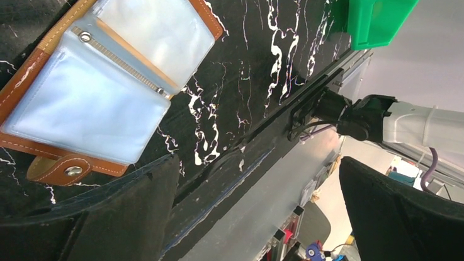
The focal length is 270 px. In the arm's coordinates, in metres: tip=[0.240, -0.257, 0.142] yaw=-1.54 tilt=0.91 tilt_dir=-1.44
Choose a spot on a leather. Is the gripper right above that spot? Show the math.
Leather: at (47, 169)
Spot straight below the gripper: (135, 81)
Gap right in the picture ~ -0.077 m
Gap up in the picture ~ -0.024 m
Picture right, in the arm's axes = (cos(yaw), sin(yaw)) = (cos(-1.54), sin(-1.54)) = (0.031, -1.000)
Picture up, in the arm's axes = (-sin(yaw), cos(yaw)) = (1.000, 0.031)
Move = gap right * picture right + gap up * picture up = -0.077 * (0.031, -1.000) + (-0.024) * (1.000, 0.031) = (-0.026, 0.076) m
Goal = tip + move = (0.240, -0.257) + (-0.026, 0.076) = (0.214, -0.181) m
Length of the move = sqrt((-0.026)**2 + 0.076**2) = 0.080 m
Lined up (within 0.02 m)? 0.080 >= 0.02, so no
